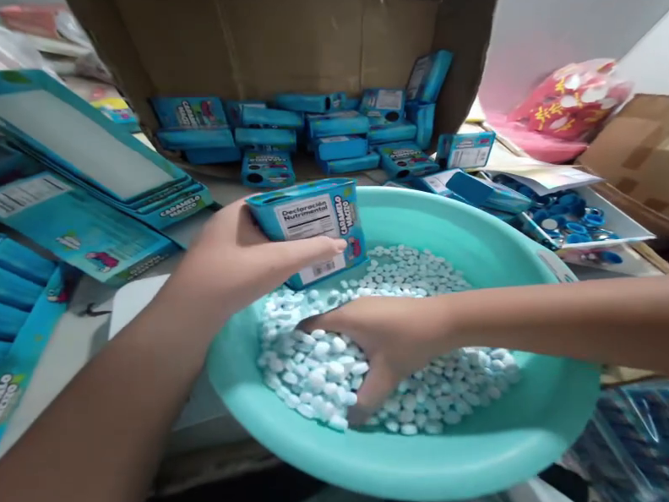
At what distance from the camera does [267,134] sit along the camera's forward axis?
422 mm

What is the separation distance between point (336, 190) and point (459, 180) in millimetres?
270

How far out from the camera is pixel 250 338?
0.758 feet

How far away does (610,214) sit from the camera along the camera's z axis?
0.414 m

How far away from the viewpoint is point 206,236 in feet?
0.558

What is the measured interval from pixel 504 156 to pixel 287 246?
63.8 centimetres

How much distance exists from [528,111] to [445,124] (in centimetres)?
92.9

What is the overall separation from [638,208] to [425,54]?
3.425 feet

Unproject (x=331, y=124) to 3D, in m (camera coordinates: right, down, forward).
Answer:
(-0.004, -0.267, 0.404)

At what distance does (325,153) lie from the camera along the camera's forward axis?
0.421 meters

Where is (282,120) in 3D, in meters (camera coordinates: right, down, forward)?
(-0.082, -0.278, 0.409)

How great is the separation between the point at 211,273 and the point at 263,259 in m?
0.029

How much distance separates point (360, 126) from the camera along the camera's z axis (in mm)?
409

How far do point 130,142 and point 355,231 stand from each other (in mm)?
355

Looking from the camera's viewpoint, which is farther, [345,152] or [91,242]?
[345,152]

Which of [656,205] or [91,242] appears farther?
[656,205]

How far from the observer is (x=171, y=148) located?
378mm

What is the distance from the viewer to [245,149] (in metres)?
0.442

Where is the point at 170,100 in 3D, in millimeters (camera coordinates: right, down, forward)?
(-250, -304, 391)

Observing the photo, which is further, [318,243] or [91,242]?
[91,242]

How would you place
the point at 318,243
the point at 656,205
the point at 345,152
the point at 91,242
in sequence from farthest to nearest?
1. the point at 656,205
2. the point at 345,152
3. the point at 91,242
4. the point at 318,243

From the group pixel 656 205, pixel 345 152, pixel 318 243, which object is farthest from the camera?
pixel 656 205

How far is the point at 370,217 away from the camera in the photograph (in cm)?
37.7
